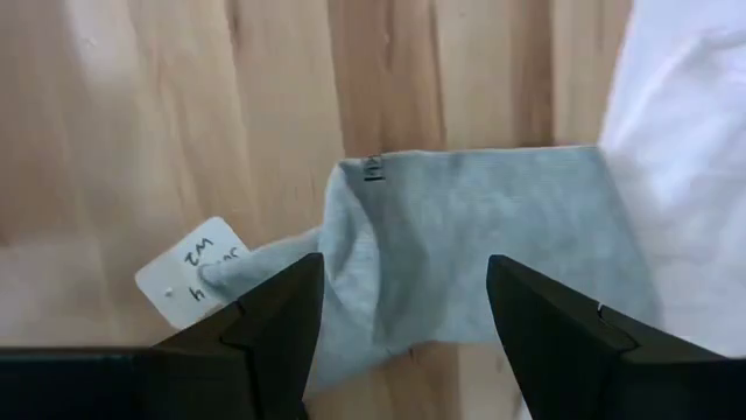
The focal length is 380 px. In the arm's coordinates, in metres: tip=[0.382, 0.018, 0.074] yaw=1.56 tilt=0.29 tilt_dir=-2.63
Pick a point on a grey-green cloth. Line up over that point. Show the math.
Grey-green cloth: pixel (467, 252)
Spot straight below the gripper: (417, 248)
Offset right in the picture ≈ 0.021 m
Offset up in the picture ≈ -0.002 m
Picture right, in the arm's axes = (cos(yaw), sin(yaw)) = (cos(1.56), sin(1.56)) = (0.011, 1.000)
Picture up, in the arm's axes = (-sin(yaw), cos(yaw)) = (-1.000, 0.011)
Move = offset right · picture right + offset up · picture up = 0.021 · (0.011, 1.000) + (-0.002) · (-1.000, 0.011) = (0.002, 0.021) m
Goal = tip + move = (0.382, 0.018) + (0.002, 0.021) = (0.384, 0.039) m
Length of the move = √(0.002² + 0.021²) = 0.021 m
Lined up before the move (within 0.02 m)? 0.021 ≥ 0.02, so no
